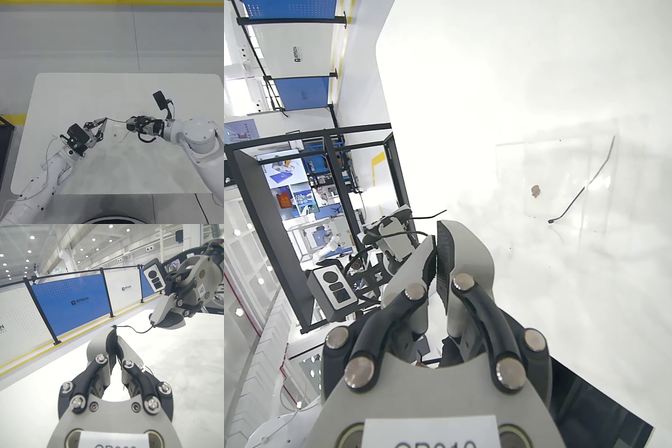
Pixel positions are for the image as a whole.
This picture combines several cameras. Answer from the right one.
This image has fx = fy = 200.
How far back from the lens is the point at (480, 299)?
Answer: Looks like 7.8 centimetres.
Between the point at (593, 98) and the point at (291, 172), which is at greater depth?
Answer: The point at (291, 172) is the farther one.
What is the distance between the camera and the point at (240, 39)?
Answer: The point at (240, 39) sits about 277.5 centimetres away.
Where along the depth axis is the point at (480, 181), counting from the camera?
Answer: I'd say 31.5 centimetres.
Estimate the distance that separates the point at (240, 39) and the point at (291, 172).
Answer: The distance is about 250.2 centimetres.
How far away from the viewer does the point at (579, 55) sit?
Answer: 15.6 centimetres, roughly.
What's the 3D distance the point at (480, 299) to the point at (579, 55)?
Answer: Just about 20.8 centimetres.
